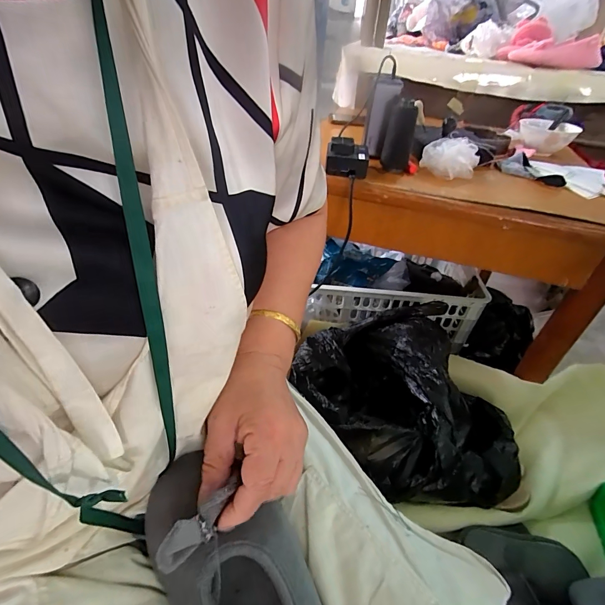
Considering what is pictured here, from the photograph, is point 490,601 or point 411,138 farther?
point 411,138

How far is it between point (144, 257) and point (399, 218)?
51.7cm

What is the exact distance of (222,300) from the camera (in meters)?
0.217

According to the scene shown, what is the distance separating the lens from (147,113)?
0.511ft

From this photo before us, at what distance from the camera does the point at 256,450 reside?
244mm

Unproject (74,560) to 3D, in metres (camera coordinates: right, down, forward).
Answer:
(-0.165, 0.187, 0.251)

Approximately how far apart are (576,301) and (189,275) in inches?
27.13

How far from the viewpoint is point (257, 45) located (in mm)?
186

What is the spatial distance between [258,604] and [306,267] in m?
0.284

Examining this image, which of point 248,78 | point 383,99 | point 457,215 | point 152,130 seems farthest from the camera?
point 383,99

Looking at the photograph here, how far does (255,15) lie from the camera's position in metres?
0.179

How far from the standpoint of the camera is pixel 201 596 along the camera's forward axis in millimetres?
239

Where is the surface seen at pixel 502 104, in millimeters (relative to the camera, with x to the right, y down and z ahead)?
(559, -552, 969)

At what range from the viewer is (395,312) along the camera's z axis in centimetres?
82.7

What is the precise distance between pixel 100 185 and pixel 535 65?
127.0cm

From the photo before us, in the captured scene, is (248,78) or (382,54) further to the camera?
(382,54)

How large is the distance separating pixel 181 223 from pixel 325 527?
0.269 meters

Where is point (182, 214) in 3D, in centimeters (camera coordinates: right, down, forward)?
(-6.1, -4.5, 17.6)

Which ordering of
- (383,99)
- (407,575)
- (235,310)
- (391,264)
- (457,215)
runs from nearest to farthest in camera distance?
(235,310) < (407,575) < (457,215) < (383,99) < (391,264)

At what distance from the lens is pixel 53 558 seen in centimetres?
23.8

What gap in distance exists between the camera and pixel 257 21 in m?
0.180

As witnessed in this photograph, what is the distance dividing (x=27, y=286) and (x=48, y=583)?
22.4 centimetres

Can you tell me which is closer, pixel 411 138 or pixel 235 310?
pixel 235 310
